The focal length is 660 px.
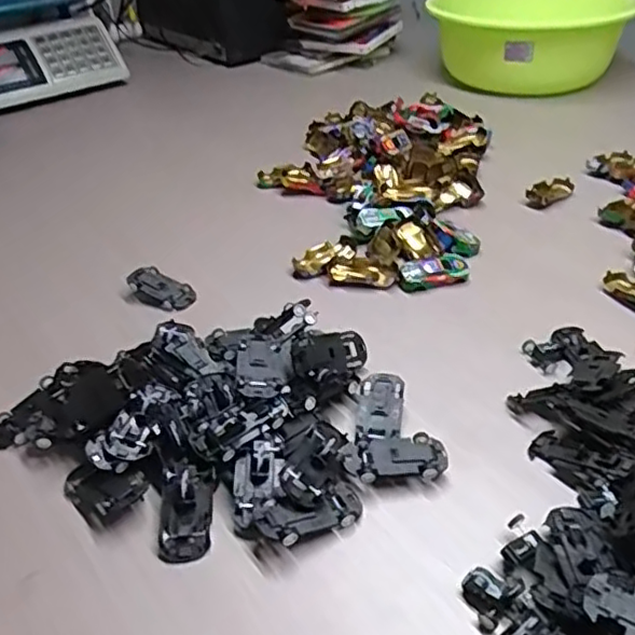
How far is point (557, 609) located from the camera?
0.321 metres

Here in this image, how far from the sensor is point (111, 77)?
1121 millimetres

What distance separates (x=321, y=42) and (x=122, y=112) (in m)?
0.381

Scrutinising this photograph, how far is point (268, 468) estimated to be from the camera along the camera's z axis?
40.6cm

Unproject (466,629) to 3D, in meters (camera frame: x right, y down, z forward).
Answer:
(0.076, 0.160, 0.338)

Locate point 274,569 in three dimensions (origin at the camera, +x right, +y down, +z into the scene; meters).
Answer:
(-0.025, 0.144, 0.376)

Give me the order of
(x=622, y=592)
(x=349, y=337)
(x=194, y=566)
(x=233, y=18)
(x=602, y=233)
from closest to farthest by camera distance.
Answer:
(x=622, y=592), (x=194, y=566), (x=349, y=337), (x=602, y=233), (x=233, y=18)

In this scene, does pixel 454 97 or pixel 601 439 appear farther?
pixel 454 97

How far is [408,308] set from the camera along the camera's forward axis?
0.570 meters

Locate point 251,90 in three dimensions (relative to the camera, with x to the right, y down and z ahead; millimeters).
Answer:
(-122, -422, 1220)

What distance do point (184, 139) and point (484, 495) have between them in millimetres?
1051

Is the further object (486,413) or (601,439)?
(486,413)

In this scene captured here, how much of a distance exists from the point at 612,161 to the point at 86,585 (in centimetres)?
71.1

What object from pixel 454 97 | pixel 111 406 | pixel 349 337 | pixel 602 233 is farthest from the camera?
pixel 454 97

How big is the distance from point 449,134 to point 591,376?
1.503ft

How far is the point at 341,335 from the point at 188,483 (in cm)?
16.1

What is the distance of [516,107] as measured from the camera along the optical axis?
0.898 meters

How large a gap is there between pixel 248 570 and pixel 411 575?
9.2 cm

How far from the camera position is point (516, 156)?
0.802m

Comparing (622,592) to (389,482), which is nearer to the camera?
(622,592)

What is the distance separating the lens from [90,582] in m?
0.376

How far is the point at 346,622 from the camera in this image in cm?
34.9

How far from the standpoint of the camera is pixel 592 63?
3.293 ft
